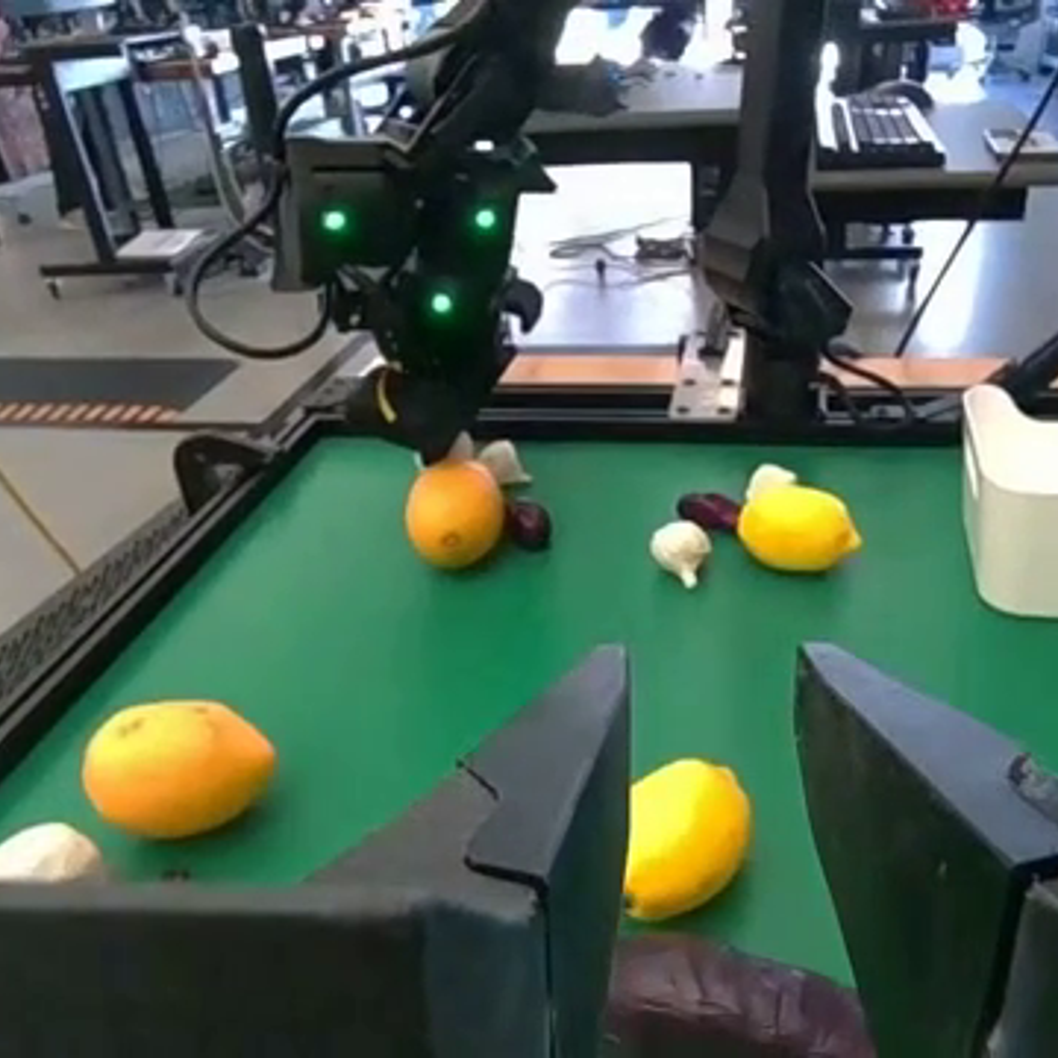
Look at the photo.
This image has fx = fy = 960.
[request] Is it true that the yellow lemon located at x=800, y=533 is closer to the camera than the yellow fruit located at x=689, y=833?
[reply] no
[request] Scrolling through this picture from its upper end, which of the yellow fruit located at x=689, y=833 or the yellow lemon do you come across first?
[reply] the yellow lemon
